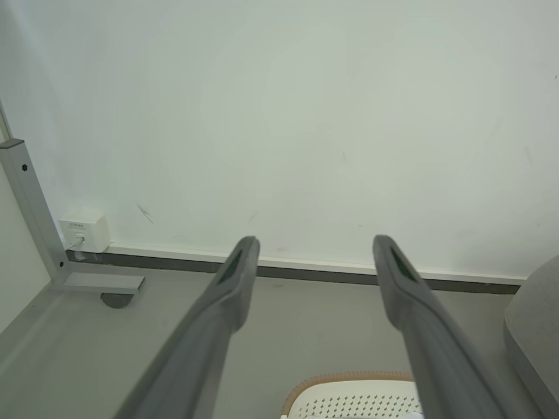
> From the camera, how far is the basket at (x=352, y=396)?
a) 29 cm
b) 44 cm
b
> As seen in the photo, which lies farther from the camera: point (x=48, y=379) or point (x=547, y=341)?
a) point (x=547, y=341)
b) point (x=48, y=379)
b
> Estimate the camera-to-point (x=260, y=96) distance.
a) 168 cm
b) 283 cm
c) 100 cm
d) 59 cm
d
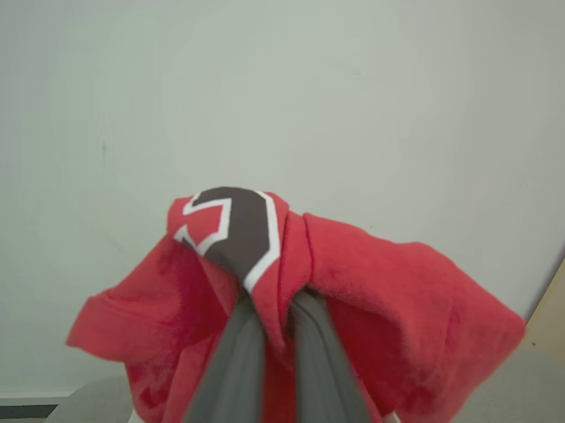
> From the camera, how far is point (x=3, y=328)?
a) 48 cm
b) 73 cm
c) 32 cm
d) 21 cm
a
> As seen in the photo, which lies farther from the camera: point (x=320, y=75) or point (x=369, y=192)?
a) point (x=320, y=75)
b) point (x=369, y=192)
b
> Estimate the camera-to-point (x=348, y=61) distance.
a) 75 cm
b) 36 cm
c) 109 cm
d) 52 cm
d
